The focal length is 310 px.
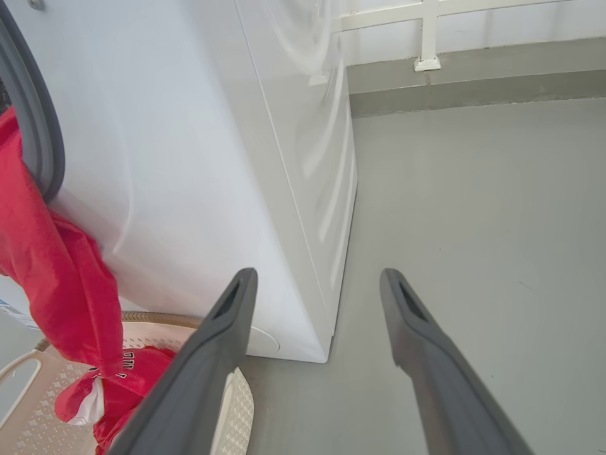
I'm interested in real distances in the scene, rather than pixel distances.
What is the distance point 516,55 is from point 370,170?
58.0 cm

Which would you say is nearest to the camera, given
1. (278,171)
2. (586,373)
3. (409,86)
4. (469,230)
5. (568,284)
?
(278,171)

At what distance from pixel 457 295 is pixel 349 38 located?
833mm

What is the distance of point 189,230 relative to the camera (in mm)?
255

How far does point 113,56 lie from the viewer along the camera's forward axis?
159mm

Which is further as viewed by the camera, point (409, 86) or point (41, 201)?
point (409, 86)

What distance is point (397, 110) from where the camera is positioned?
87.3 cm

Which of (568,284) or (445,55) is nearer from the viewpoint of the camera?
(568,284)

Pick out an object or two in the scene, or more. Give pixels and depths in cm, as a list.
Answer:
- pale wall (505,26): 88.4 cm

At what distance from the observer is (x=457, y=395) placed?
0.061m

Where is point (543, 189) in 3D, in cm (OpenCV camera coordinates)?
(45.1, -7.1, 56.1)

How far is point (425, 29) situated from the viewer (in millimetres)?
829

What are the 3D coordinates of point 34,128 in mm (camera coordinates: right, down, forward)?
(-202, -75, 229)

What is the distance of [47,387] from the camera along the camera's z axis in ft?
1.296

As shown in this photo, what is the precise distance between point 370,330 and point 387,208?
0.261 m

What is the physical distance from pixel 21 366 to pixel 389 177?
686 millimetres

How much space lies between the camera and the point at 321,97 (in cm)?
36.5

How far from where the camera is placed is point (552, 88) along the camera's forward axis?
74.4 centimetres
